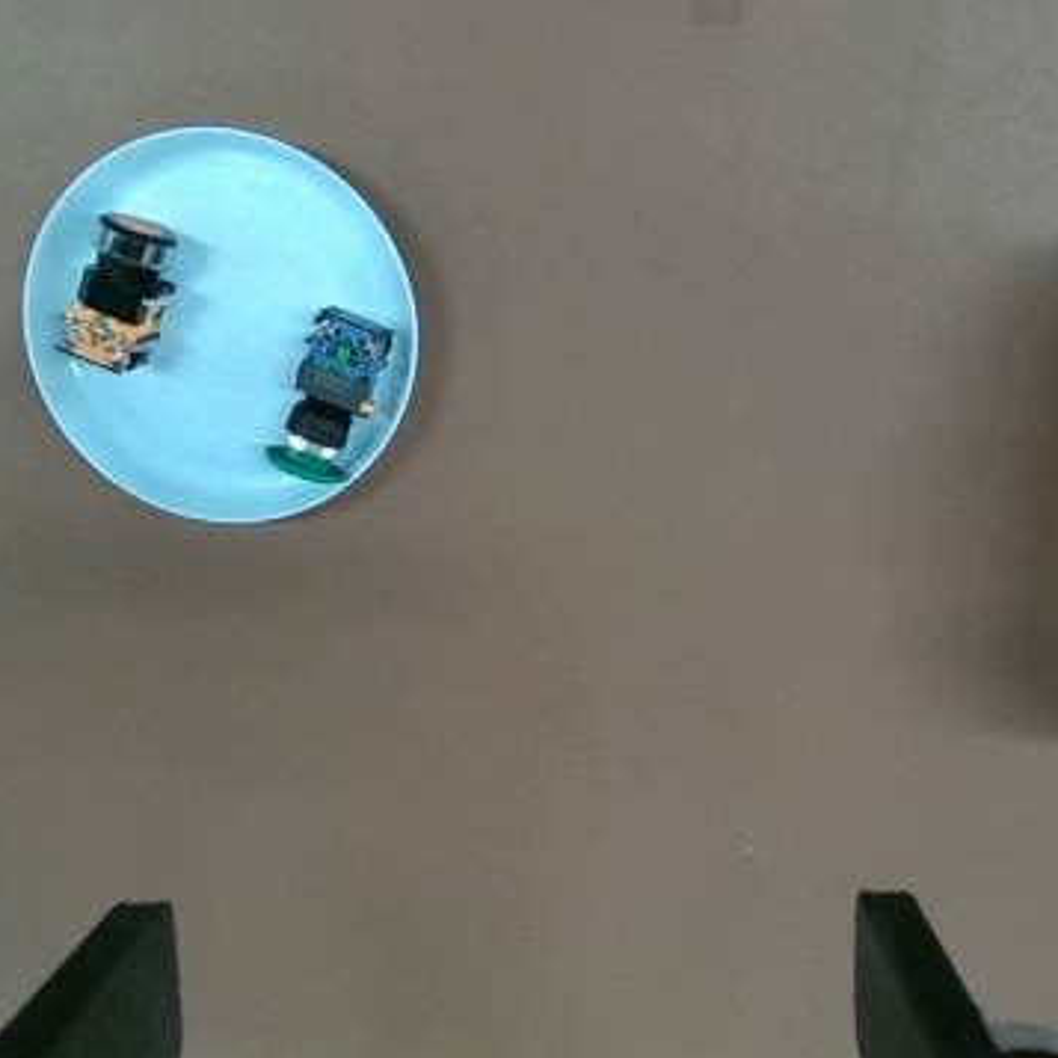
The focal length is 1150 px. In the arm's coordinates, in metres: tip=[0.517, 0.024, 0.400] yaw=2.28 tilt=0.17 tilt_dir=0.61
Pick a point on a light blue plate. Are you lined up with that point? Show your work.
Light blue plate: at (280, 241)
Spot straight below the gripper: (588, 399)
Error right in the image ≈ -0.143 m
Error up in the image ≈ 0.077 m
Image right, in the arm's axes = (cos(yaw), sin(yaw)) = (cos(2.28), sin(2.28)) = (-0.651, 0.759)
Image up, in the arm's axes = (-sin(yaw), cos(yaw)) = (-0.759, -0.651)
Move = error right × image right + error up × image up = -0.143 × (-0.651, 0.759) + 0.077 × (-0.759, -0.651) = (0.035, -0.159) m
Goal = tip + move = (0.517, 0.024) + (0.035, -0.159) = (0.552, -0.135) m
Distance to move = √(0.035² + (-0.159)²) = 0.163 m
Lined up (within 0.02 m)? 0.163 ≥ 0.02, so no
